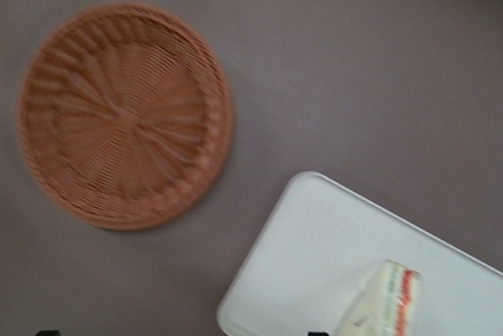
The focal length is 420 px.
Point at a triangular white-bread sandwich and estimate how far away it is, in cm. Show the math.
Pixel: (373, 331)
Opposite edges: (355, 304), (411, 320)
Span in pixels = √((411 − 355)² + (320 − 304)²) = 58 px
True span ≈ 7.7 cm
Distance from the camera = focal length × true span ÷ span in pixels = 420 × 7.7 ÷ 58 = 55.8 cm
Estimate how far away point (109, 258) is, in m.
0.616
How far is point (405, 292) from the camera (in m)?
0.552
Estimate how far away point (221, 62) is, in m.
0.577
